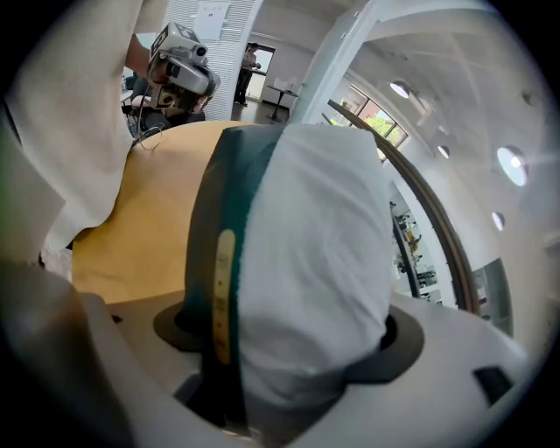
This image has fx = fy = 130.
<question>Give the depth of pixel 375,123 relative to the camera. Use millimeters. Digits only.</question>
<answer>3427</answer>
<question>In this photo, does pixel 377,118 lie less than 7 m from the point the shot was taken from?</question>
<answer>Yes</answer>
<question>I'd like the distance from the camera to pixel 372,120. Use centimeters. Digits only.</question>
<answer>338.7</answer>
